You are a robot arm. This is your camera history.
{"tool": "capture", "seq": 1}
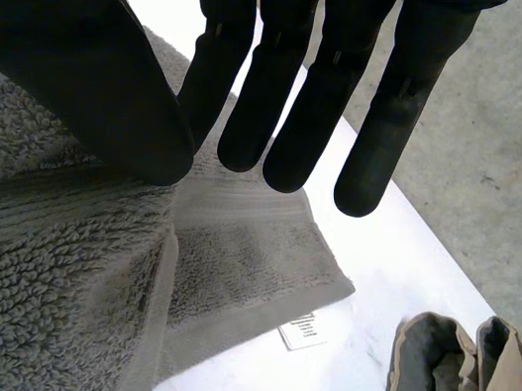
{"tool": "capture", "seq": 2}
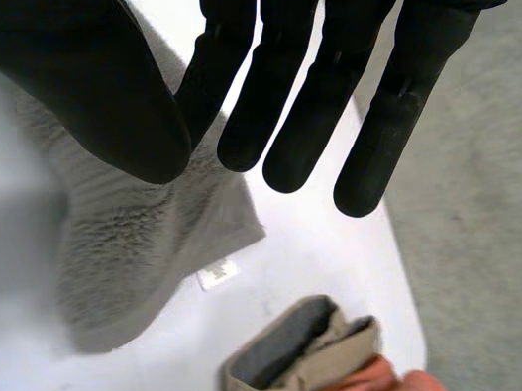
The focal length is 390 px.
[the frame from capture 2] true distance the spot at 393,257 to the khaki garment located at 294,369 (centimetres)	41.8
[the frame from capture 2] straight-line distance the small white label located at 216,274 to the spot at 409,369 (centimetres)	44.1
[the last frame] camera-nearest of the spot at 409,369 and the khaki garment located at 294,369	khaki garment located at 294,369
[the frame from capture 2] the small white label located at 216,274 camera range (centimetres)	36.1
